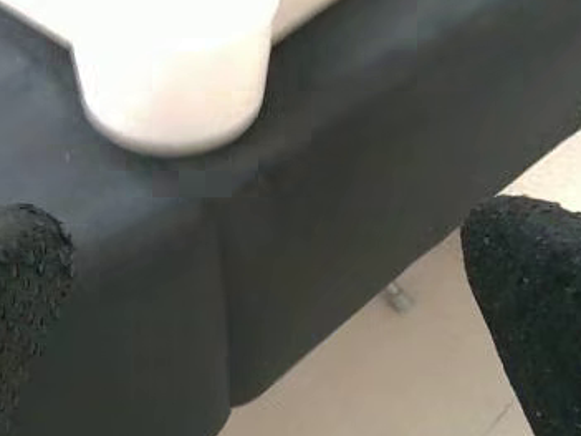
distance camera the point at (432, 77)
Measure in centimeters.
23.5
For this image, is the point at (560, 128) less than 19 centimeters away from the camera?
nope
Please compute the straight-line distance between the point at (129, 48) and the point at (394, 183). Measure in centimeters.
12.5
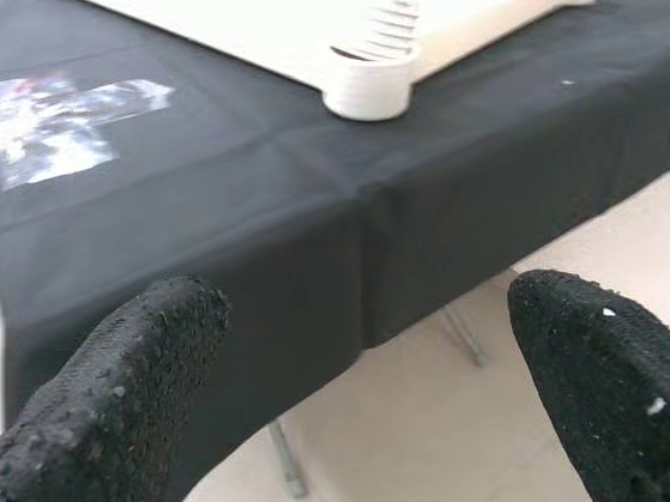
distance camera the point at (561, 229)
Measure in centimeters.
39.1
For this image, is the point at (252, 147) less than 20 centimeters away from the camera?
nope
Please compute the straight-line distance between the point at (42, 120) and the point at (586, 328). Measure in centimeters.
33.1
